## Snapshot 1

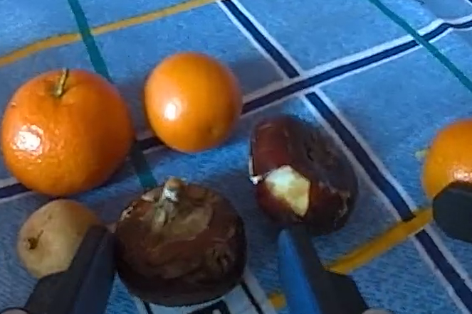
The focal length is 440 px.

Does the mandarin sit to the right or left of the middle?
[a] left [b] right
[a] left
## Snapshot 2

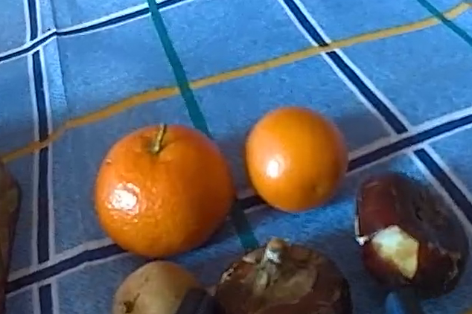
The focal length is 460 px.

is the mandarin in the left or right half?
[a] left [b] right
[a] left
